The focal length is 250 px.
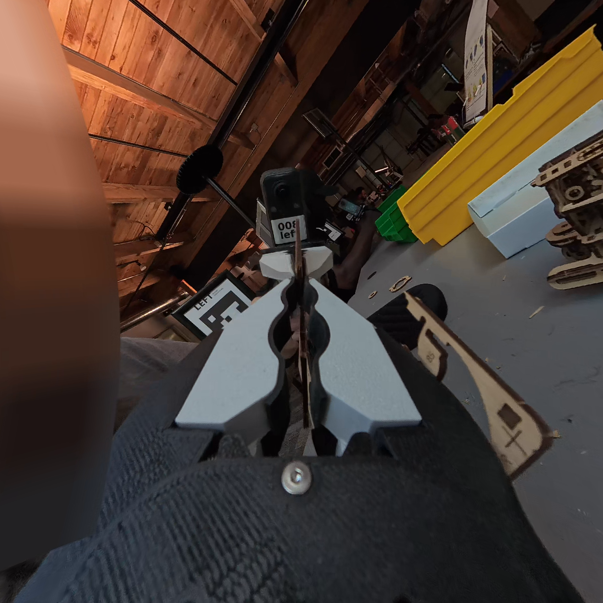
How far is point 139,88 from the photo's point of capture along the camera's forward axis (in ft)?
8.361

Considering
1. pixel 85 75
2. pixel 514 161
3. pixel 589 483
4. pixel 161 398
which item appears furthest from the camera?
pixel 85 75

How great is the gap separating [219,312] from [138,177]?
152.53 inches

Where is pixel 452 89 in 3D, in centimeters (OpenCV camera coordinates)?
(202.7, -284.5, 339.8)

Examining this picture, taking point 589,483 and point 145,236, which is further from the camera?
point 145,236

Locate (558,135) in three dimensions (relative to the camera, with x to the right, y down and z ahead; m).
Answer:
(0.339, -0.219, 0.333)

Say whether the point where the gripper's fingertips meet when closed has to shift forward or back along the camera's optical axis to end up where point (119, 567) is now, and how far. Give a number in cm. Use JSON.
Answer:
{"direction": "back", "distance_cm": 11.3}

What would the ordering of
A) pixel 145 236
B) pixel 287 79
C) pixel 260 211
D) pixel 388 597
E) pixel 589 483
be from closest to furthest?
pixel 388 597 → pixel 589 483 → pixel 260 211 → pixel 287 79 → pixel 145 236

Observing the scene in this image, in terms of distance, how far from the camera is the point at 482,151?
37.7cm

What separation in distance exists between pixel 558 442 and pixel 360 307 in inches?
17.81

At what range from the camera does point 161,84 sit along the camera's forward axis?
2826 mm

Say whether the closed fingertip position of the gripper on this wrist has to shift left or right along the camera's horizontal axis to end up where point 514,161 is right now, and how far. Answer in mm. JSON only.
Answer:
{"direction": "right", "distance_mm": 317}

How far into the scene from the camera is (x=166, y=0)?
228.0 cm

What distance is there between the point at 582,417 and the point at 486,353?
0.077 metres

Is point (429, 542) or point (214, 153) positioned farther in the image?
point (214, 153)

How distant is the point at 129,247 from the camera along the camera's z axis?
4496mm

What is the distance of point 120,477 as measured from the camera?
0.054 metres

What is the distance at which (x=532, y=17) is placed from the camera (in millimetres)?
4230

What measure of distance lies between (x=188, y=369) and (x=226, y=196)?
1.964 m

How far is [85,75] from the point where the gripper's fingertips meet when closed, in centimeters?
306.0

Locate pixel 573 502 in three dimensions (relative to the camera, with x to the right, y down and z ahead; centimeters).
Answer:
(11.4, 8.4, 10.7)

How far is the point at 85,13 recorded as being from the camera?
193.9 centimetres

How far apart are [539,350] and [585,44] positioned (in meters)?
0.417

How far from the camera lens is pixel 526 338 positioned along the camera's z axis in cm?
18.3

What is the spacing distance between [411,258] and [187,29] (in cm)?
365.1

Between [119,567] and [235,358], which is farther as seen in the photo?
[235,358]

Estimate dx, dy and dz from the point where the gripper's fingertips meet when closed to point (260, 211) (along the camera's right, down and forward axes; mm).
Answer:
(-124, -260, 619)
